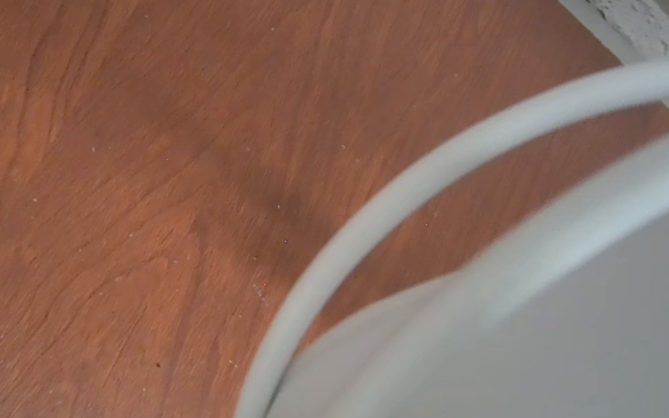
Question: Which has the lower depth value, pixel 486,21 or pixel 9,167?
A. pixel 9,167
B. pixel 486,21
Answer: A

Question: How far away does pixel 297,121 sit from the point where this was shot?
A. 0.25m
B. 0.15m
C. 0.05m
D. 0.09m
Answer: A

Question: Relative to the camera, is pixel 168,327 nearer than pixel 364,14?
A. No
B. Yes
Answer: B

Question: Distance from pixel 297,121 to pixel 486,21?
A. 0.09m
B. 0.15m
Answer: B

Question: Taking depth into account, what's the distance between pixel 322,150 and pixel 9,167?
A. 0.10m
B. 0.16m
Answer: B

